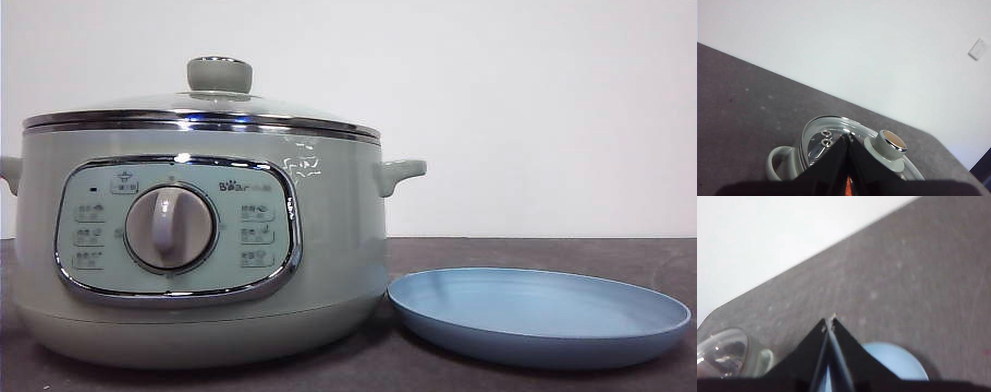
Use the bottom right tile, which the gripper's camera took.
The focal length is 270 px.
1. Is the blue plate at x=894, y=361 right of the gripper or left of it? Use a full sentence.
With respect to the fingers, the blue plate at x=894, y=361 is located on the right.
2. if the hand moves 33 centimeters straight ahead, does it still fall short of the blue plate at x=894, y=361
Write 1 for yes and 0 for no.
0
